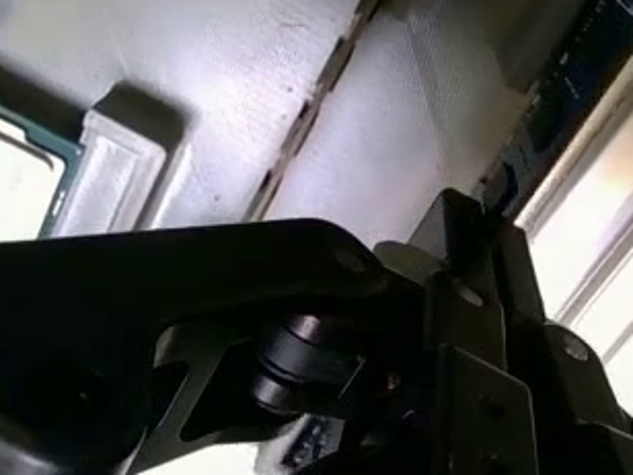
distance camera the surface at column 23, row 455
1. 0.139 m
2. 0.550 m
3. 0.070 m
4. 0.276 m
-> 3. 0.070 m
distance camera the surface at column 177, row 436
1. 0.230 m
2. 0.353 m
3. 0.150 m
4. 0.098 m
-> 4. 0.098 m
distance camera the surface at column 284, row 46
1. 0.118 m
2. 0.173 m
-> 2. 0.173 m
